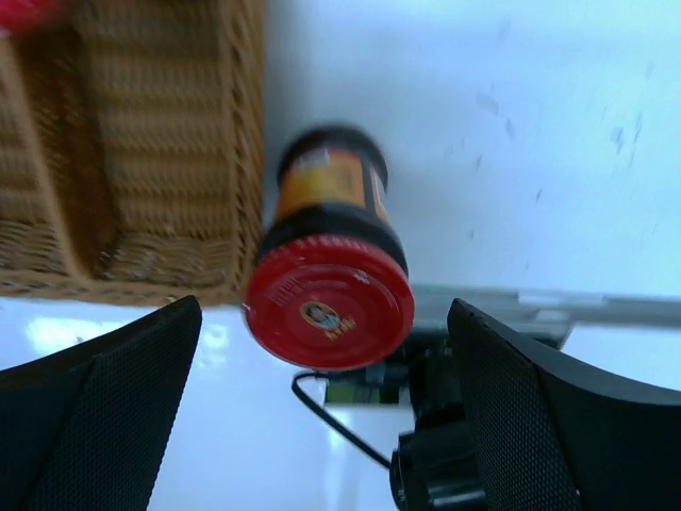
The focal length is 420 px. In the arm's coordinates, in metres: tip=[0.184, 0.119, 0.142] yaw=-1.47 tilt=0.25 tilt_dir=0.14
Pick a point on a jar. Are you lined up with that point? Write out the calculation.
Jar: pixel (329, 298)
Going straight down, the gripper lands at: (323, 298)
Gap right in the picture ≈ 0.002 m
Gap up in the picture ≈ 0.000 m
Picture right, in the arm's axes = (cos(yaw), sin(yaw)) = (cos(-1.47), sin(-1.47)) = (0.101, -0.995)
Picture up, in the arm's axes = (-sin(yaw), cos(yaw)) = (0.995, 0.101)
Move = gap right * picture right + gap up * picture up = 0.002 * (0.101, -0.995) + 0.000 * (0.995, 0.101) = (0.000, -0.002) m
Target = tip + move = (0.184, 0.119) + (0.000, -0.002) = (0.184, 0.117) m
Length of the move = sqrt(0.000^2 + (-0.002)^2) = 0.002 m
Lined up (within 0.02 m)? 0.002 < 0.02, so yes
